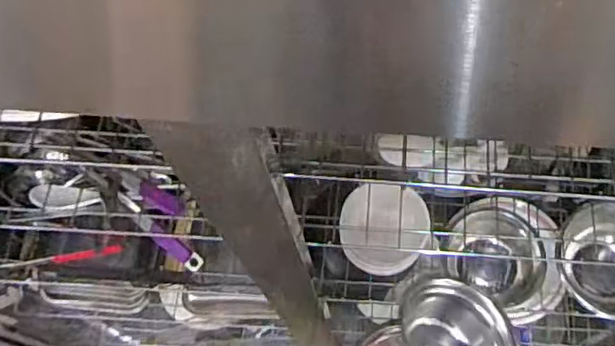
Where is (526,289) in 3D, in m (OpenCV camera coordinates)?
(0.330, 0.177, 0.862)

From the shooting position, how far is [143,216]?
0.954 meters

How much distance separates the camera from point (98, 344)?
1541mm

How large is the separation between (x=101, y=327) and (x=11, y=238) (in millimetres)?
476

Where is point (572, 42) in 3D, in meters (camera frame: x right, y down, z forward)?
(0.345, -0.170, 0.738)

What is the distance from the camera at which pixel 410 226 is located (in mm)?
866

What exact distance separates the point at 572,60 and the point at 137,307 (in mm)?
942

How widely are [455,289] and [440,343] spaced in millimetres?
70

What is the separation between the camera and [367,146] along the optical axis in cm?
87.3

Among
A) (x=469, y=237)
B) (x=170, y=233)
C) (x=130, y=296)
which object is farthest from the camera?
(x=130, y=296)

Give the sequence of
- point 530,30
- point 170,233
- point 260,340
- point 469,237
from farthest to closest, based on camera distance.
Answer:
point 260,340, point 170,233, point 469,237, point 530,30

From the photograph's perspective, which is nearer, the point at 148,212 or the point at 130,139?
the point at 148,212

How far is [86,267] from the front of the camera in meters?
1.175

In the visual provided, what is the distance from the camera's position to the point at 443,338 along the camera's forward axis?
2.278 feet

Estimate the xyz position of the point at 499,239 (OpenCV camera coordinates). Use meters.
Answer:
(0.292, 0.101, 0.871)

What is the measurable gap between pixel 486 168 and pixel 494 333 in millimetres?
279

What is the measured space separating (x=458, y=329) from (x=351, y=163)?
0.289 metres

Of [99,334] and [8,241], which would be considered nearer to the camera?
[8,241]

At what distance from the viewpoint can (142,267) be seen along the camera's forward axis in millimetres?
1224

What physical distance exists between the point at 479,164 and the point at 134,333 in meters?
1.098

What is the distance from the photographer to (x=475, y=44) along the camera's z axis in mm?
860

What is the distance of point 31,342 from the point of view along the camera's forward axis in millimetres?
1387

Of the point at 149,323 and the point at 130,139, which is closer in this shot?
the point at 130,139
